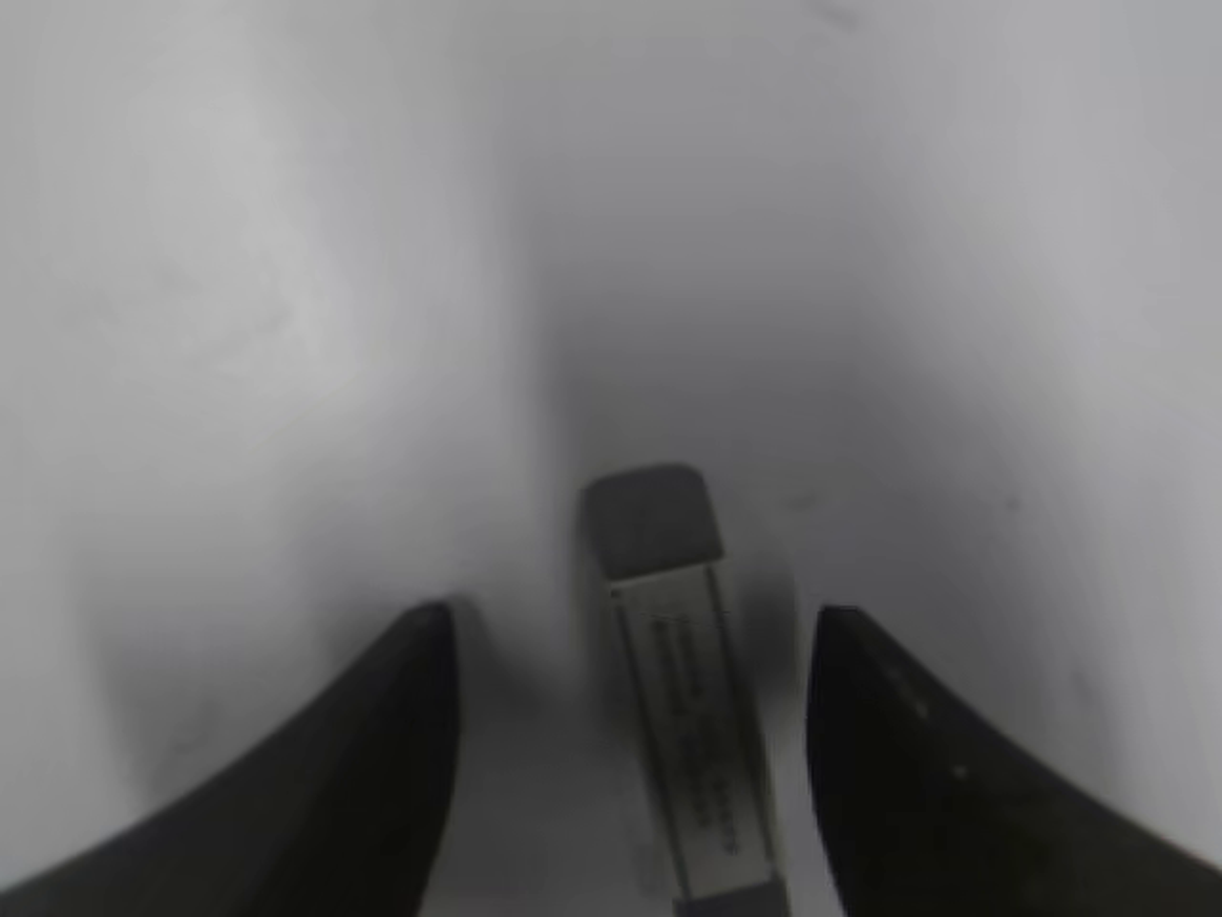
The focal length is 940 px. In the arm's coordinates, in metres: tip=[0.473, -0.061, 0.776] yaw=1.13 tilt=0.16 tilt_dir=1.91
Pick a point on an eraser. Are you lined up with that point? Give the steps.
Eraser: pixel (684, 726)
Spot straight below the gripper: (628, 671)
Error right in the picture ≈ 0.007 m
Error up in the picture ≈ -0.008 m
Picture right, in the arm's axes = (cos(yaw), sin(yaw)) = (cos(1.13), sin(1.13)) = (0.427, 0.904)
Picture up, in the arm's axes = (-sin(yaw), cos(yaw)) = (-0.904, 0.427)
Move = error right × picture right + error up × picture up = 0.007 × (0.427, 0.904) + (-0.008) × (-0.904, 0.427) = (0.010, 0.003) m
New position = tip + move = (0.473, -0.061) + (0.010, 0.003) = (0.483, -0.058) m
Distance to move = √(0.010² + 0.003²) = 0.010 m
Lined up (within 0.02 m)? 0.010 < 0.02, so yes
